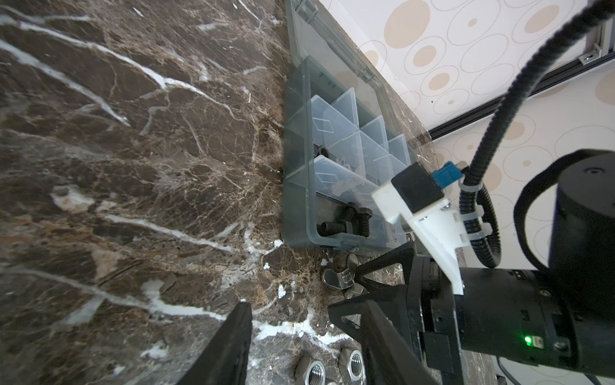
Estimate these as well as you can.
> Along the line the hand is pointing, how far ahead of the fingertips does the wing nut at pixel (338, 278) lie? In centimetres, please. Format: JSON
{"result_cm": 11.1}
> In which direction and by how much should the end effector translate sideways to align with the wing nut at pixel (338, 278)? In centimetres, please. Format: JSON Positive means left.
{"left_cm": -3.9}
